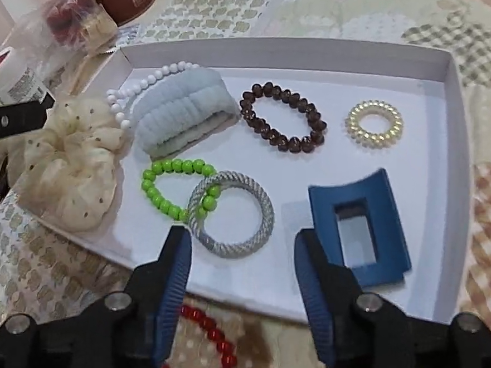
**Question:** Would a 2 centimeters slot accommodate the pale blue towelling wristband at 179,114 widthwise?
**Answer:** no

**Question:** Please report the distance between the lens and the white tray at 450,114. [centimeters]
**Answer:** Around 22.1 centimeters.

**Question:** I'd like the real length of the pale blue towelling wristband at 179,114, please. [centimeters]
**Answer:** Probably 8.2 centimeters.

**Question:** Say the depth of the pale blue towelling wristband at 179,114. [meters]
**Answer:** Roughly 0.261 meters from the viewpoint.

